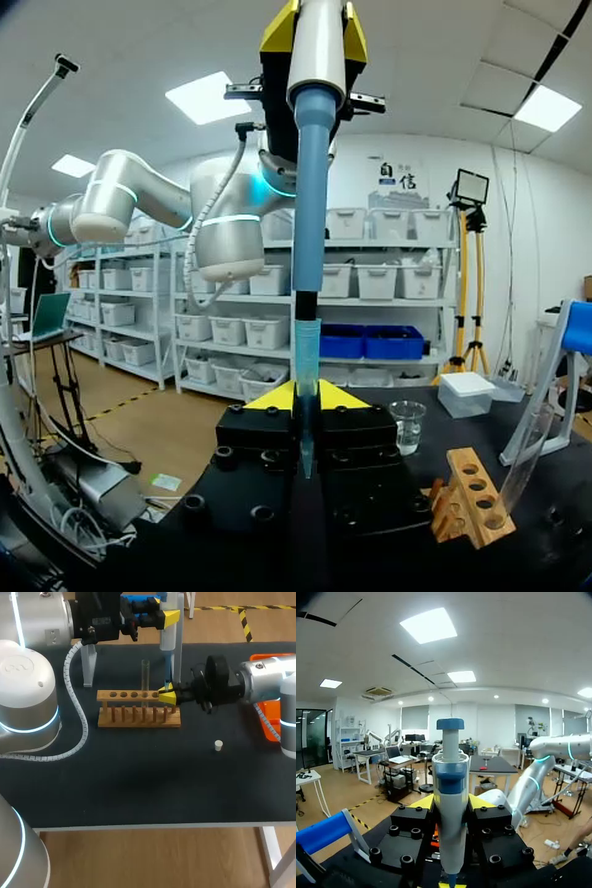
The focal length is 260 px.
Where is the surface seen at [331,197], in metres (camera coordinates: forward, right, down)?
(2.344, 0.329, -0.934)

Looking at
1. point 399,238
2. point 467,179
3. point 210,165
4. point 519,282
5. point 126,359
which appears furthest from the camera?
point 126,359

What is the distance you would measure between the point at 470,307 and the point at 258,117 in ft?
8.827

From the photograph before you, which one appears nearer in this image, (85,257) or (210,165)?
(210,165)

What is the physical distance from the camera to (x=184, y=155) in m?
2.718

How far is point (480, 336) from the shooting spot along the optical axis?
199.9cm

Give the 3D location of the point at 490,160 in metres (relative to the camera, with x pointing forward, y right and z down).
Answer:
(1.903, 2.049, -1.443)

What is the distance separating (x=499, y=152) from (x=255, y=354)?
3251 millimetres

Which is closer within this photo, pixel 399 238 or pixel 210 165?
pixel 210 165

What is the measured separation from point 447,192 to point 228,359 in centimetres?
264.2

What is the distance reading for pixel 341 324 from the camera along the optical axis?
232.2 cm

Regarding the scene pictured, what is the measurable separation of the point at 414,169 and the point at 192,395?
3051mm

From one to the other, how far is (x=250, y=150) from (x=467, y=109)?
7.584 ft

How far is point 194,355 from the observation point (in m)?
2.483

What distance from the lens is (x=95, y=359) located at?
2.775 meters

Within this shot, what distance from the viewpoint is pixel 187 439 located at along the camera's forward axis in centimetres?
147.8

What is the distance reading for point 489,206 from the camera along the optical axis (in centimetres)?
194.3

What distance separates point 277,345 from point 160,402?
1209mm

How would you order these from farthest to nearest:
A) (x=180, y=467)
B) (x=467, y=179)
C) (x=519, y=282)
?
(x=519, y=282), (x=467, y=179), (x=180, y=467)

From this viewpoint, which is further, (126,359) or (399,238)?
(126,359)

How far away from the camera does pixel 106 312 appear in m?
2.515

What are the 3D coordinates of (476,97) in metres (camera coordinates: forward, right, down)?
(1.278, 1.488, -1.663)

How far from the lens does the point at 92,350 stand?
270.6cm
